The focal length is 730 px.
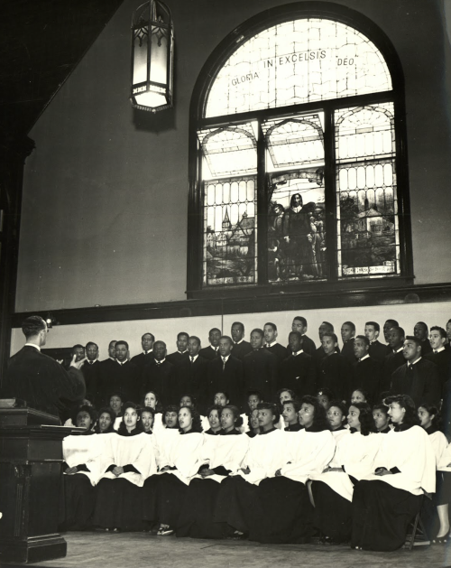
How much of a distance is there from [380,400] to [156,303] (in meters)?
4.06

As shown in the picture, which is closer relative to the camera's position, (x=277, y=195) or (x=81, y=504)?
(x=81, y=504)

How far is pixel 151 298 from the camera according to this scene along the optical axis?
1143cm

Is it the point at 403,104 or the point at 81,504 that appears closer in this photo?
the point at 81,504

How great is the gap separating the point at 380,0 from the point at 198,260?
474 cm

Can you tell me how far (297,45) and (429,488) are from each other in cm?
746

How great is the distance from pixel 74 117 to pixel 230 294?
4271 millimetres

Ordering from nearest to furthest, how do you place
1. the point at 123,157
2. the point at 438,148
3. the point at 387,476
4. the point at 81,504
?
the point at 387,476, the point at 81,504, the point at 438,148, the point at 123,157

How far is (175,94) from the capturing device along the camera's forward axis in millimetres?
11984

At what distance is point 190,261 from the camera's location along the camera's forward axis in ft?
37.2

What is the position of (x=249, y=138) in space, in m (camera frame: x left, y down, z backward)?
(-0.38, -2.29, -11.55)

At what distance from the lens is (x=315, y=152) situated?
11.1 m

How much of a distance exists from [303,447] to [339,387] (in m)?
2.05

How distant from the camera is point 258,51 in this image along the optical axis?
37.9ft

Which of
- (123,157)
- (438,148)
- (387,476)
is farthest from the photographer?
(123,157)

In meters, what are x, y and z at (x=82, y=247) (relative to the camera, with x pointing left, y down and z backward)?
(2.35, -0.59, -12.02)

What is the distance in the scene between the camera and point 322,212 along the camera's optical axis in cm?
1084

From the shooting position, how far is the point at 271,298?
10531mm

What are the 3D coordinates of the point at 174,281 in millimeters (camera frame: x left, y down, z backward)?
(793, -42, -11383)

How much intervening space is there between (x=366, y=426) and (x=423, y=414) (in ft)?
1.77

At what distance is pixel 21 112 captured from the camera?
12492mm

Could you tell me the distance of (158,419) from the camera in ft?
29.5

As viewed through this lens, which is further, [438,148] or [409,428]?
[438,148]
